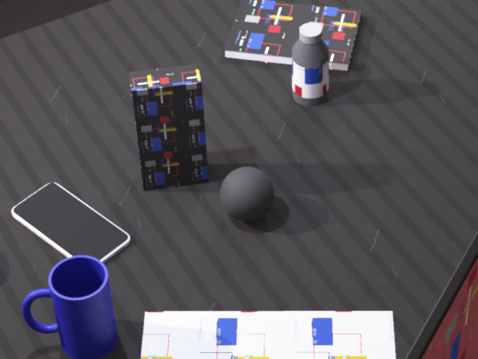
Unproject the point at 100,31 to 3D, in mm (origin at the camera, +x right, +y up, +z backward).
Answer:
(-208, 221, -2020)

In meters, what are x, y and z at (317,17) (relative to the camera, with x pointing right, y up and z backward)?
(0.116, 0.240, -1.999)

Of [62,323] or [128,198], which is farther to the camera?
[128,198]

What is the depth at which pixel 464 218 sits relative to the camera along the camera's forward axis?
1717 millimetres

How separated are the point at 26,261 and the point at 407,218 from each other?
0.486 m

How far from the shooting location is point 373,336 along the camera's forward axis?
1.585m

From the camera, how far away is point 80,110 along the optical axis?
189.4cm

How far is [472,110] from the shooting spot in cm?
186.5

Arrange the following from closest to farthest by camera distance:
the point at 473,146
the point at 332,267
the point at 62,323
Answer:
the point at 62,323
the point at 332,267
the point at 473,146

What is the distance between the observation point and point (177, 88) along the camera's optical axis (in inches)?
65.37

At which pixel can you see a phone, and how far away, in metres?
[70, 224], 1.723 metres

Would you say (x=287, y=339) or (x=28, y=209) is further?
(x=28, y=209)

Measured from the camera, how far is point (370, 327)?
5.233 ft

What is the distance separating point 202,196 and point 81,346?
0.299 m

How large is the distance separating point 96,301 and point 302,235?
316 mm

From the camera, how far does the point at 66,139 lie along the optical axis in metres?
1.851

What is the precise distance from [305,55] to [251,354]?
456 millimetres

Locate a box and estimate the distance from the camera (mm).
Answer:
[169,126], 1702 mm

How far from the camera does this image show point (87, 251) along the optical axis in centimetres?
168.8
